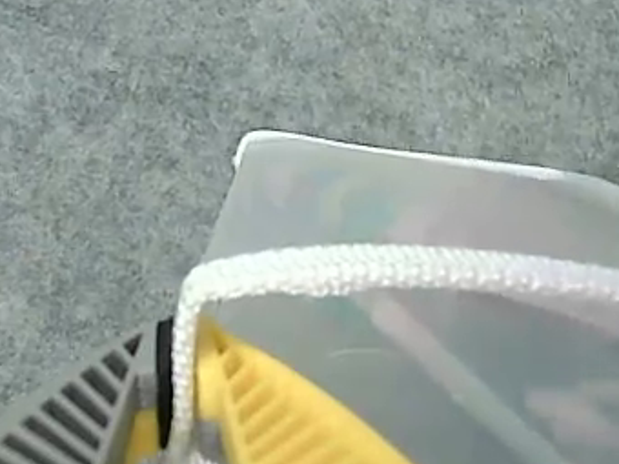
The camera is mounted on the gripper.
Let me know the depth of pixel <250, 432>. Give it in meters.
Measured from the camera, pixel <250, 432> is 0.112 meters away.

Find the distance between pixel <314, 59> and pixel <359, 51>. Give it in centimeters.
As the crow flies, pixel <314, 59> to pixel <359, 51> is 1.9 centimeters.

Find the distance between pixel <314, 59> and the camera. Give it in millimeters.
The depth of pixel <314, 59> is 327 millimeters.

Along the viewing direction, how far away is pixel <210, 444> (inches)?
In camera coordinates, pixel <210, 444> has a depth of 5.0 inches.

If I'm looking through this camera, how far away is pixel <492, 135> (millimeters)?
Pixel <492, 135> is at a depth of 345 millimeters.

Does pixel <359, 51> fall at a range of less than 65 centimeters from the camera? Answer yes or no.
Yes

